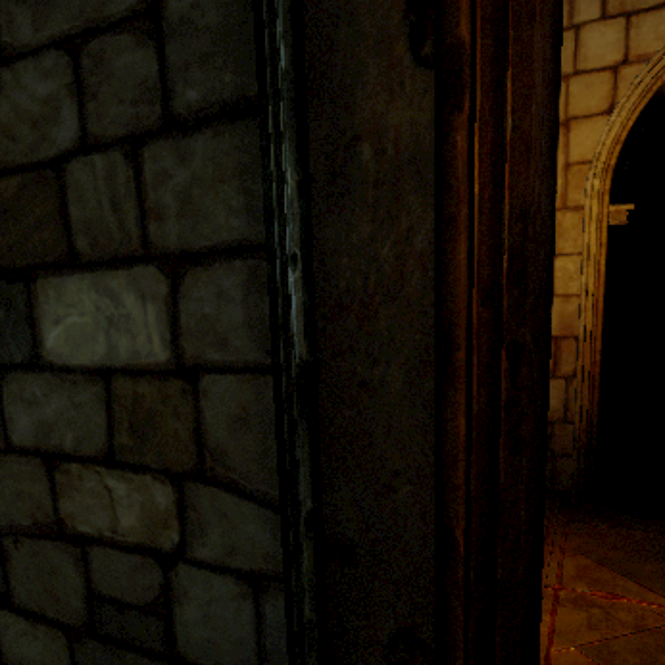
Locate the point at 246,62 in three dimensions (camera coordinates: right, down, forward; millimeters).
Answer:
(-238, -712, 1713)

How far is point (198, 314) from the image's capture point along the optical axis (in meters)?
1.86

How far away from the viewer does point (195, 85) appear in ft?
5.85

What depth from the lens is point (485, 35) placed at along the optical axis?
135cm

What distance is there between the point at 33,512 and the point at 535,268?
1972mm

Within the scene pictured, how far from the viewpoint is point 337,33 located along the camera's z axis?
1.39 metres

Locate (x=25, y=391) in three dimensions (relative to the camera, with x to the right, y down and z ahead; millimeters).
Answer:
(-1154, 216, 2163)

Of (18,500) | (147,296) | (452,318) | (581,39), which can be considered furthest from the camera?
(581,39)

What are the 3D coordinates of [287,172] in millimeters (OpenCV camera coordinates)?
(-111, -360, 1449)

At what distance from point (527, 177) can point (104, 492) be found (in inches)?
65.0

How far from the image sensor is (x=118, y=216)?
1924 millimetres

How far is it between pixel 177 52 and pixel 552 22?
38.5 inches

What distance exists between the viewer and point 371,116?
138 cm

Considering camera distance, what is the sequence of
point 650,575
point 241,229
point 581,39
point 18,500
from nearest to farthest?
point 241,229 → point 18,500 → point 650,575 → point 581,39

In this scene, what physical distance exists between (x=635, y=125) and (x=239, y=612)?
5187 millimetres

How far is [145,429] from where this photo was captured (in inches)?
77.8

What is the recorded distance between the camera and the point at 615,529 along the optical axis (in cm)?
524

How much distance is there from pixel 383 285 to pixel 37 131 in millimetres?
1365

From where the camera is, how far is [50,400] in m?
2.13

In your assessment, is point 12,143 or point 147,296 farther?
point 12,143

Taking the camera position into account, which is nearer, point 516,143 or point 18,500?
point 516,143

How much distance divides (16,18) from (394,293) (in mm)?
1598

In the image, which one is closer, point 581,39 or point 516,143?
point 516,143
